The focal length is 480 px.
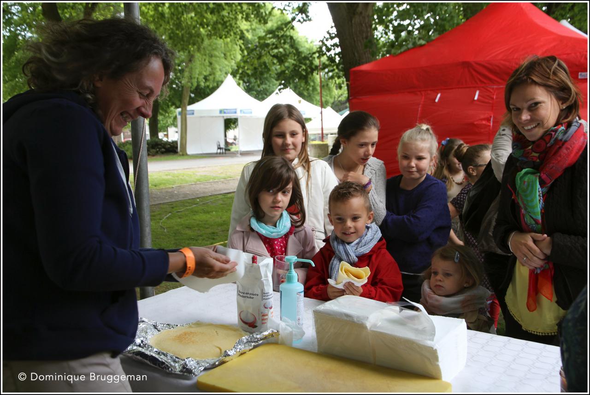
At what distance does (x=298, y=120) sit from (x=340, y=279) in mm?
1224

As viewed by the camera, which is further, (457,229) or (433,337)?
(457,229)

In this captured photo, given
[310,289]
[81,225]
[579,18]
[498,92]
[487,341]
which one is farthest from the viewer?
[579,18]

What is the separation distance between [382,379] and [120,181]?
884 mm

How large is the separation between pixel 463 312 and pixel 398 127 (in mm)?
3340

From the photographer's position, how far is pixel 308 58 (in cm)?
794

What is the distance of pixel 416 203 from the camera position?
271 cm

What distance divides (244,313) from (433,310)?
106 cm

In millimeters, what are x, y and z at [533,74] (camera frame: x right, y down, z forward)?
(924, -479, 1872)

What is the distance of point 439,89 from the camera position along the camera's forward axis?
5172mm

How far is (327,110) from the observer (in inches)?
894

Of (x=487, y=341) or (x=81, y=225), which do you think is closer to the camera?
(x=81, y=225)

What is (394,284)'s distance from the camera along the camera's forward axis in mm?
2199

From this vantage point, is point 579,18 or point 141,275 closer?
point 141,275

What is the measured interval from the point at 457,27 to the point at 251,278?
196 inches

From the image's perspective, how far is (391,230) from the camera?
2.62 m

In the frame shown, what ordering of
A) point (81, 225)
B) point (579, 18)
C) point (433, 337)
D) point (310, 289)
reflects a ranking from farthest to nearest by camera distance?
point (579, 18) > point (310, 289) > point (433, 337) > point (81, 225)

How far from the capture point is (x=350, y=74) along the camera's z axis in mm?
5523

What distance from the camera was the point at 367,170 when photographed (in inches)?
117

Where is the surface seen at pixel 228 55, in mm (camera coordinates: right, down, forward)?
(-2948, -6273, 21344)

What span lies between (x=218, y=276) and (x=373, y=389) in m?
0.54

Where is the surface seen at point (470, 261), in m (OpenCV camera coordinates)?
(0.86, 0.31, 2.36)

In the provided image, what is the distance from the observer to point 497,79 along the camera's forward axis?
487cm
